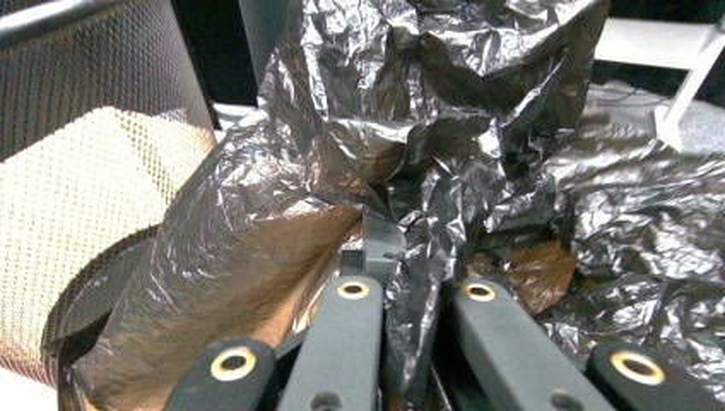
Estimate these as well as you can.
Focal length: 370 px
Estimate the camera's range to the point at (643, 62). Use metres. Answer: 1.36
Depth to the point at (664, 136), please. Use metres. Answer: 1.38
Depth to the point at (674, 31), please. Use metres. Answer: 1.28
Is the camera closer to the point at (660, 38) than to the point at (616, 81)? Answer: Yes.
Give me the range from the camera to the point at (223, 41). Use metres. Answer: 1.33
What's the distance to the point at (695, 142) from the camera position (metres)? Answer: 1.38
